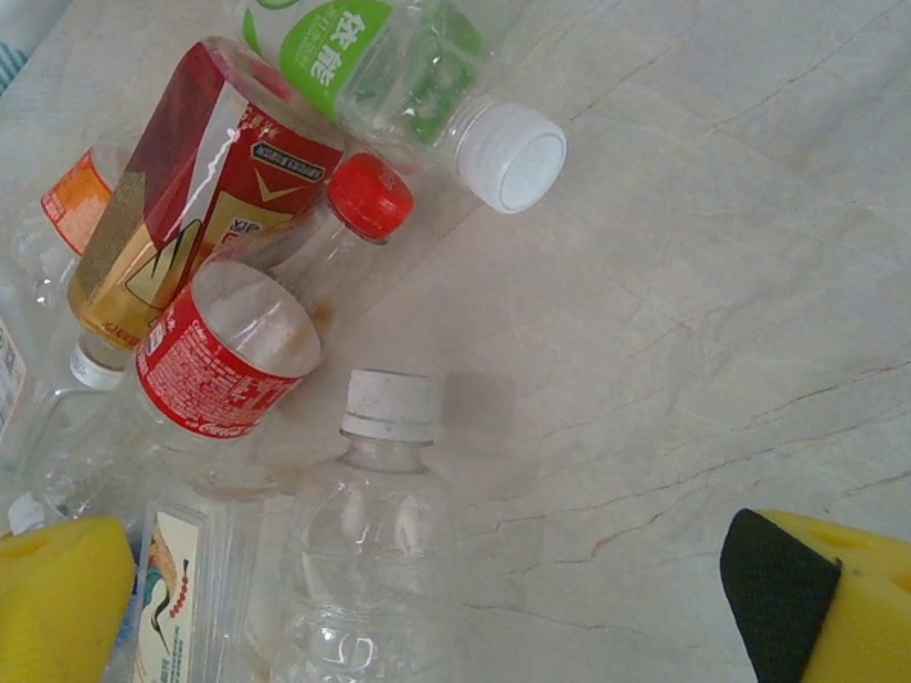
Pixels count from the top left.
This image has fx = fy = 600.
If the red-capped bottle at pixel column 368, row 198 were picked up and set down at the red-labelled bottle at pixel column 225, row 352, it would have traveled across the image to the left.
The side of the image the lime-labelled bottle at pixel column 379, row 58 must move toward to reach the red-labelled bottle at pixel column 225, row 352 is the left.
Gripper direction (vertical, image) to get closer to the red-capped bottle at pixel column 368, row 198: up.
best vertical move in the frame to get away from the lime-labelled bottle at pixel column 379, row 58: down
